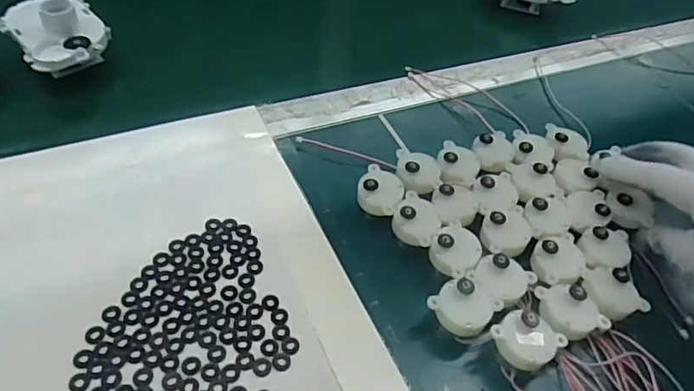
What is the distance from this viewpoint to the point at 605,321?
31.9 centimetres

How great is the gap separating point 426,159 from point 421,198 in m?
0.04

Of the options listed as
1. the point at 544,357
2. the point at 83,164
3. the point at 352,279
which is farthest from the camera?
the point at 83,164

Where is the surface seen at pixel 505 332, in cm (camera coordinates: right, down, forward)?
(9.1, 7.8, 30.6)

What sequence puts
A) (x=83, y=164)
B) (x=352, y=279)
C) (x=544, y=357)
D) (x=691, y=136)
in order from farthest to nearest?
(x=691, y=136)
(x=83, y=164)
(x=352, y=279)
(x=544, y=357)

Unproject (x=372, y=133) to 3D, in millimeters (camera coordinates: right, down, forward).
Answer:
(21, -52, 437)

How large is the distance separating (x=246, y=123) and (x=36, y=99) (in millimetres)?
184

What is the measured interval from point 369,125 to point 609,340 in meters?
0.24

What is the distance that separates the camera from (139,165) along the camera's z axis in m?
0.39

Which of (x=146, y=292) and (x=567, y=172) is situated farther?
(x=567, y=172)

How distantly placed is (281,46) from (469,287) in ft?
2.57

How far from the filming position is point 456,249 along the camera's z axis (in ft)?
1.12

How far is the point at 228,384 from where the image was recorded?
0.29 meters

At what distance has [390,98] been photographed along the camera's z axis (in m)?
0.47

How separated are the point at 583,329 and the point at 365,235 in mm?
148

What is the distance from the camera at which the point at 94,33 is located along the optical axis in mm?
439

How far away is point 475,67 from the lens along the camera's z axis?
51.6 cm

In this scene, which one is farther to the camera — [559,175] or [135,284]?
[559,175]

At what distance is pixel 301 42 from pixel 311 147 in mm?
643

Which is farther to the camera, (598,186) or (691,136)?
(691,136)

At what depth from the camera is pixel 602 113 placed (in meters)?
0.49

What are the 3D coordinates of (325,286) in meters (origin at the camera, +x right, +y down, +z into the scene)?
(-0.014, 0.058, 0.340)

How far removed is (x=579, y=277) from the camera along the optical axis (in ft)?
1.11
